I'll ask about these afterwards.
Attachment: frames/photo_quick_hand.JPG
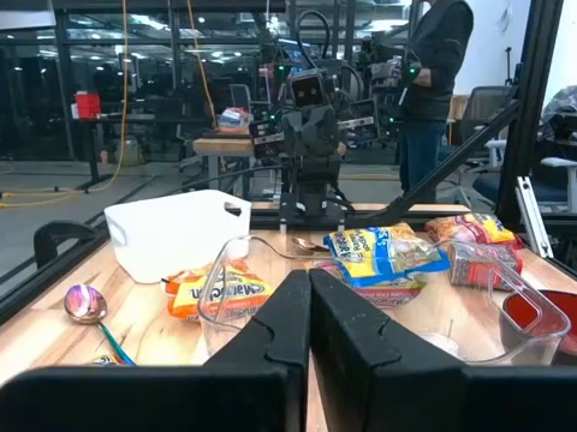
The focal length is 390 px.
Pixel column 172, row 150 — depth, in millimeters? 4774 millimeters
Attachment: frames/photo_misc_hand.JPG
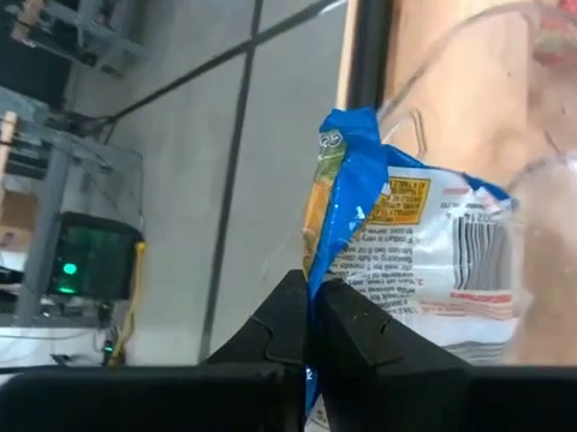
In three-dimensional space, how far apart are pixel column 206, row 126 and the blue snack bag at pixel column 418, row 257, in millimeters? 2249 millimeters
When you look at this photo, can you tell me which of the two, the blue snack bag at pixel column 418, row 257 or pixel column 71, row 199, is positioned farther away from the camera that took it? pixel column 71, row 199
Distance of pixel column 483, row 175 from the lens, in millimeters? 224 millimeters
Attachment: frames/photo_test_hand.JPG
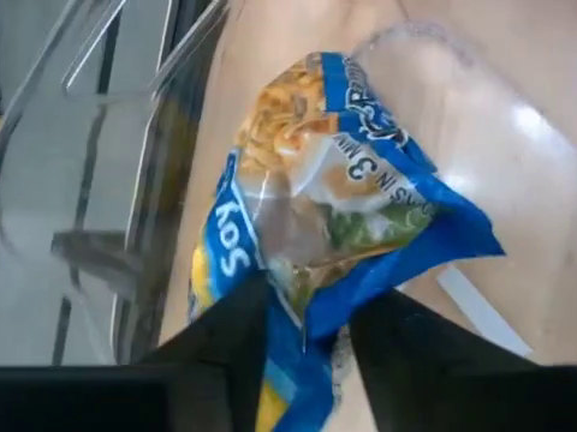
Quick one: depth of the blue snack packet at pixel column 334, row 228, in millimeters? 89 millimeters
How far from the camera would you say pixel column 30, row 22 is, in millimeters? 1992 millimeters
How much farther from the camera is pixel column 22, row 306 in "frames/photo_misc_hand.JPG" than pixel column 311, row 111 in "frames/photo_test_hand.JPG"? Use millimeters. 2140 millimeters
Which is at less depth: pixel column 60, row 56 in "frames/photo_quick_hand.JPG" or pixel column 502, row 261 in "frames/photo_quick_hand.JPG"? pixel column 502, row 261 in "frames/photo_quick_hand.JPG"
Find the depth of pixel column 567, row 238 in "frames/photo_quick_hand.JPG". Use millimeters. 732 millimeters
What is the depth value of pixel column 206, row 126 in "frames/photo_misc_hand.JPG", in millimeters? 2234 millimeters
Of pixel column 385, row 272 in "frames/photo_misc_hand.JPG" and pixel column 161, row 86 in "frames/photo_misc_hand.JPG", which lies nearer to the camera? pixel column 385, row 272 in "frames/photo_misc_hand.JPG"
